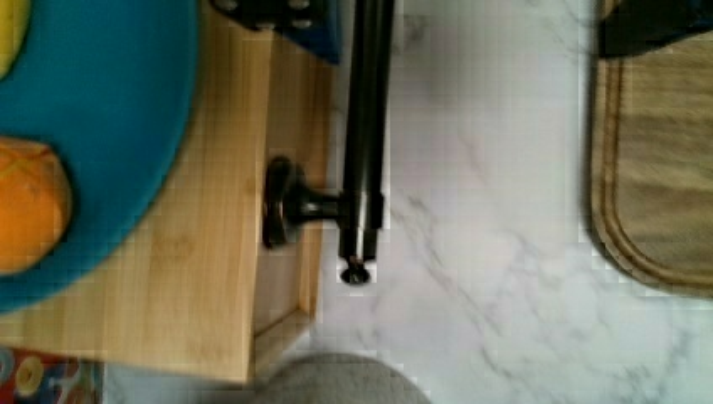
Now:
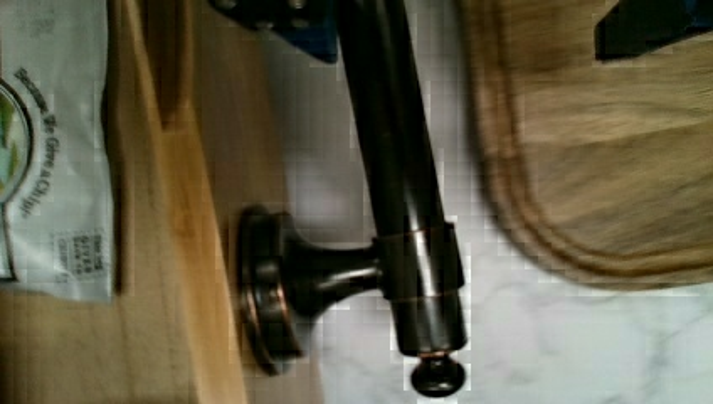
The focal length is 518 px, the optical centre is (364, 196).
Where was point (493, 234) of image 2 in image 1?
[583, 233]
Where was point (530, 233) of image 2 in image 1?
[609, 236]
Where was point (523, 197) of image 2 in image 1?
[611, 210]
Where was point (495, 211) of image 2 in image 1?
[589, 213]
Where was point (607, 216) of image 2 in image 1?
[666, 237]
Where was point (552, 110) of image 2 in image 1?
[644, 156]
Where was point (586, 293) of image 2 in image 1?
[637, 289]
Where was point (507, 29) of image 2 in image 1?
[624, 95]
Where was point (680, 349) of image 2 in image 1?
[697, 344]
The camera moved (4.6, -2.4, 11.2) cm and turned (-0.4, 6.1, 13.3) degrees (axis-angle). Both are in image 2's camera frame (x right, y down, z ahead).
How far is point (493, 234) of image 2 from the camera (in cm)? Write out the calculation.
Same point in image 1: (583, 233)
Lens distortion: small
Corrected for the turn = (583, 233) rotated by (0.4, -6.1, -13.3) degrees = (523, 185)
Disparity in y = 185 - 234 = -49 px
Pixels from centre = 185 - 196 = -11 px
Depth = (focal length · move down - pixels from centre · move ahead) / disparity = (518 · (-2.4) - (-11) · 11.2) / (-49) = (-1243.2 - (-123.2)) / (-49) = -1120 / (-49) = 22.9 cm
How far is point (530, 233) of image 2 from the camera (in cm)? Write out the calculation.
Same point in image 1: (609, 236)
Lens distortion: small
Corrected for the turn = (609, 236) rotated by (0.4, -6.1, -13.3) degrees = (547, 182)
Disparity in y = 182 - 233 = -51 px
Pixels from centre = 182 - 196 = -14 px
Depth = (focal length · move down - pixels from centre · move ahead) / disparity = (518 · (-2.4) - (-14) · 11.2) / (-51) = (-1243.2 - (-156.8)) / (-51) = -1086.4 / (-51) = 21.3 cm
